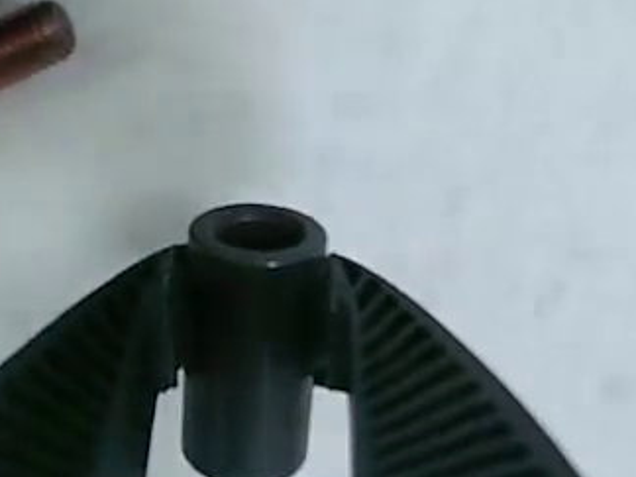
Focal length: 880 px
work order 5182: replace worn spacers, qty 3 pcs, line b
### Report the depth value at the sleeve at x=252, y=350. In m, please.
0.121

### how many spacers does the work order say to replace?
the work order says to replace 3 pcs.

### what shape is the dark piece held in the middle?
it's a hollow cylinder, like a short tube.

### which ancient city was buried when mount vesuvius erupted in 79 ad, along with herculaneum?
pompeii

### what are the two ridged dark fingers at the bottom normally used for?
gripping and holding things

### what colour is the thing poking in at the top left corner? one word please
brown

